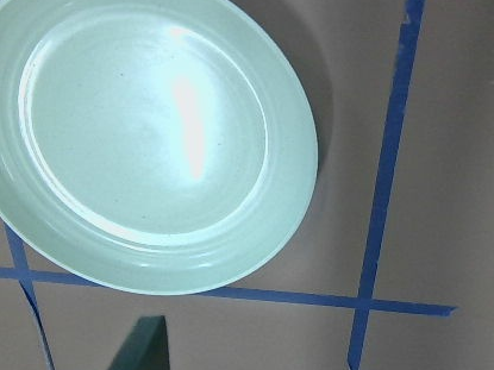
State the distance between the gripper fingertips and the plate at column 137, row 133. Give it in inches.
7.9 in
